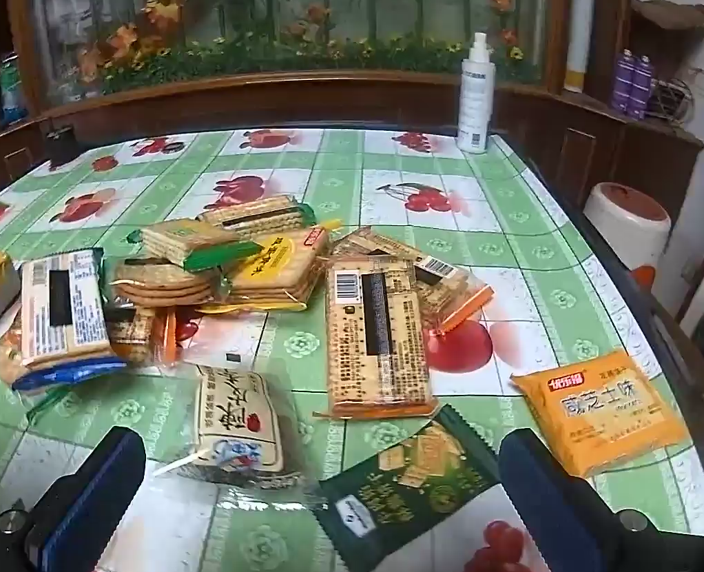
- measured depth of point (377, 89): 118.4cm.
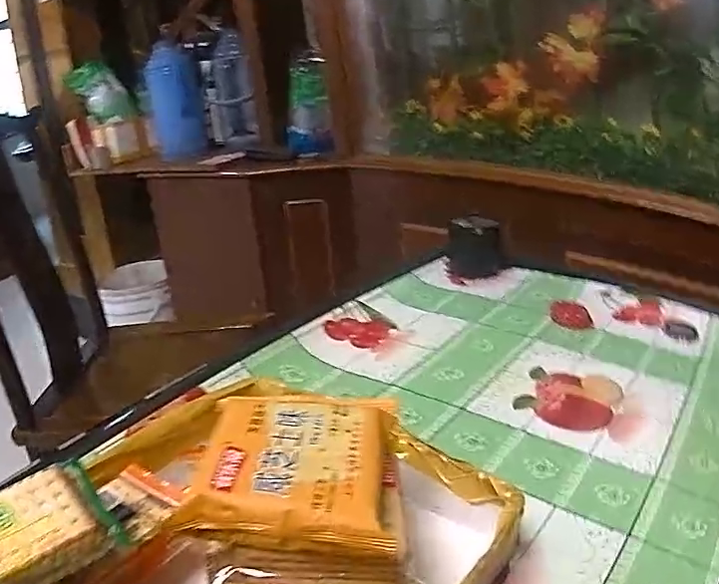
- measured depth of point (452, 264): 66.5cm.
